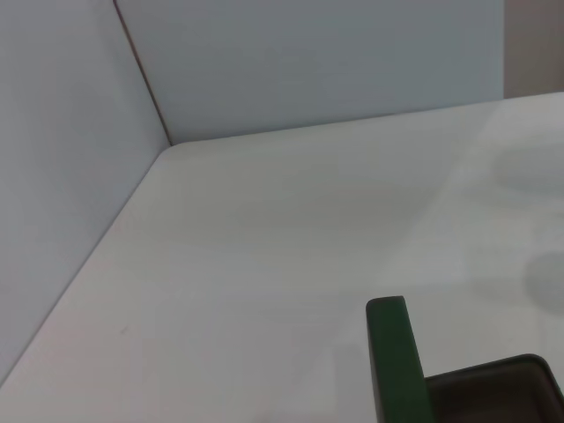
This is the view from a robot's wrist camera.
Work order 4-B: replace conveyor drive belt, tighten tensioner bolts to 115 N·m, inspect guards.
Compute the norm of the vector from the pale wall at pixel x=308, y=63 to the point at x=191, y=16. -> 12.5 cm
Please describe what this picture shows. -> The picture shows a largely empty white surface bordered by pale grey panels, with a dark green piece and a dark, rounded-cornered object at the lower right.
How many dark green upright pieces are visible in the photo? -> There is one dark green upright piece.
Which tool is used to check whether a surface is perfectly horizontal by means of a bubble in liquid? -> A spirit level
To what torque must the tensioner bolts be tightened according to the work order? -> The tensioner bolts must be tightened to 115 N·m.
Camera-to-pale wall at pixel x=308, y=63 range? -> 55.2 cm
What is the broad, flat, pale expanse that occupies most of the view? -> A tabletop
